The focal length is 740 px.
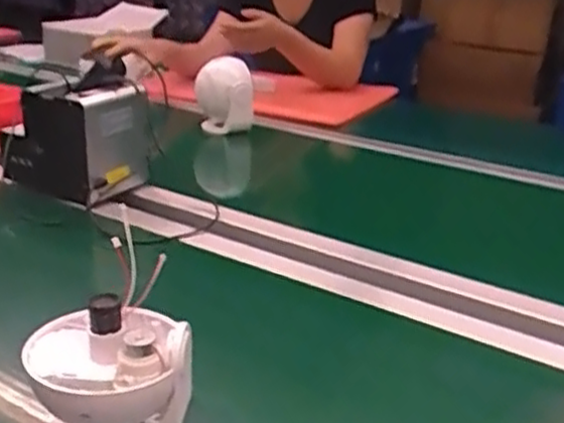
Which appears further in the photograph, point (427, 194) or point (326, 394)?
point (427, 194)

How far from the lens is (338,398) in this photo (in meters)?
0.73

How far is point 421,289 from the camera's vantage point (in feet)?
2.78

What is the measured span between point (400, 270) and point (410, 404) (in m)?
0.19

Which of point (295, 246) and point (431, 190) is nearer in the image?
point (295, 246)

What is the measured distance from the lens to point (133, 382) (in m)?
0.51

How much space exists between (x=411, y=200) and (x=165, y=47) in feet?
2.54

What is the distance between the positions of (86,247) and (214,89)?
1.708 ft

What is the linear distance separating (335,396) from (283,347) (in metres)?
0.07

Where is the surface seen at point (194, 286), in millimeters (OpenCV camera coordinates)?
(-96, 83, 813)

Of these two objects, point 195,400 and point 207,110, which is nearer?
point 195,400

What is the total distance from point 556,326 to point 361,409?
0.795 feet

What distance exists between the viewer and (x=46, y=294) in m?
1.07

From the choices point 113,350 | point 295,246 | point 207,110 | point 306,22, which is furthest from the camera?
point 306,22

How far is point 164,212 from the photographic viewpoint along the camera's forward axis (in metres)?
1.01

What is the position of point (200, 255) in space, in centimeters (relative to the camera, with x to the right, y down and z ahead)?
(-9.7, 5.3, 88.4)

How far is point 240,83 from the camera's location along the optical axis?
4.823 ft

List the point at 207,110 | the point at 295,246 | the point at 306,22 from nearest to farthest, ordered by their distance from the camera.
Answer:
the point at 295,246 < the point at 207,110 < the point at 306,22

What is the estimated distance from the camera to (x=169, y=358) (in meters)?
0.52

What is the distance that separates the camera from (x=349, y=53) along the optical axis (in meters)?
1.94

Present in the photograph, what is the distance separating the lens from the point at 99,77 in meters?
1.08

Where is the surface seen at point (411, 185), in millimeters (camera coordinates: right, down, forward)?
(326, -65, 1880)

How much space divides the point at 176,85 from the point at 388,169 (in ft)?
1.98
